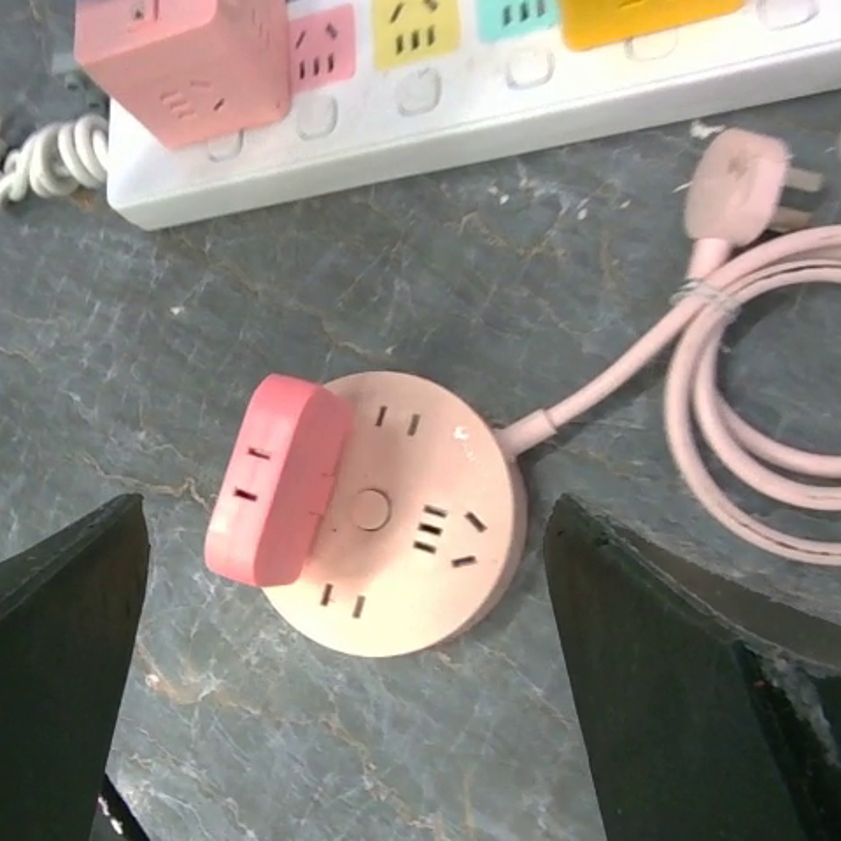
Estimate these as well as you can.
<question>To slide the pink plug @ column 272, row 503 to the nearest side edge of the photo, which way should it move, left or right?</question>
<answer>left</answer>
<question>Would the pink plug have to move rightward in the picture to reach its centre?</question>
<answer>yes</answer>
